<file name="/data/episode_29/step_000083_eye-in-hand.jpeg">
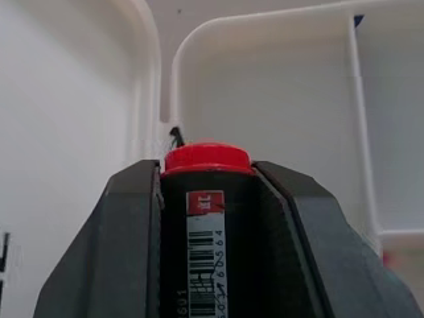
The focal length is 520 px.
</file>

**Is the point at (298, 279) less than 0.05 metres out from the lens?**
No.

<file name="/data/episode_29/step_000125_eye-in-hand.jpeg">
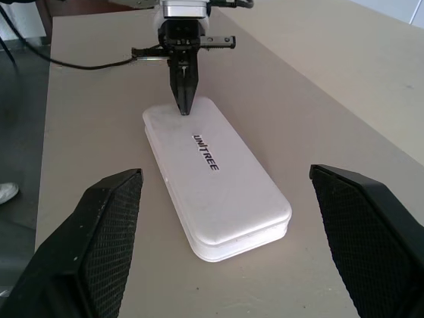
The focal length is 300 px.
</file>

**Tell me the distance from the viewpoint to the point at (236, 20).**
The camera is 0.64 metres from the point at (236, 20).

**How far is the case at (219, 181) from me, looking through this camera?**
Estimated at 0.27 metres.

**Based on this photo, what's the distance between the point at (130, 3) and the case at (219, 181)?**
~0.25 metres

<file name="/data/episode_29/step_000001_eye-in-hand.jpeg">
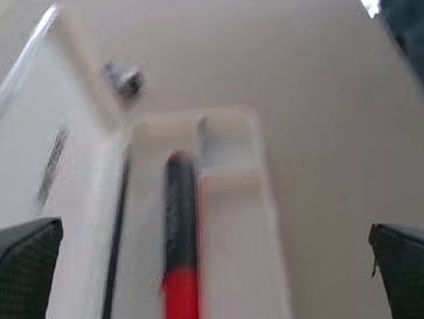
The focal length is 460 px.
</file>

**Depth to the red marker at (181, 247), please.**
Depth: 0.23 metres.

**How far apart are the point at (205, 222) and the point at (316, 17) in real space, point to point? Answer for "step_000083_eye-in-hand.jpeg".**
I get 0.09 metres.

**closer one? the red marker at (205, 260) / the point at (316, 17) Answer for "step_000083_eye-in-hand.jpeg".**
I'd say the red marker at (205, 260).

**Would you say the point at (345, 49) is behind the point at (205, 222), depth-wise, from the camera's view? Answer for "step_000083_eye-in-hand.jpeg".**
Yes.

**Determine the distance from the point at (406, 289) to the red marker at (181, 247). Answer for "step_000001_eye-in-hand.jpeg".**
Roughly 0.15 metres in a straight line.

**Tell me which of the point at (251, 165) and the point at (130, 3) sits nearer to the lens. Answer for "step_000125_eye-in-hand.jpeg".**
The point at (251, 165) is closer to the camera.

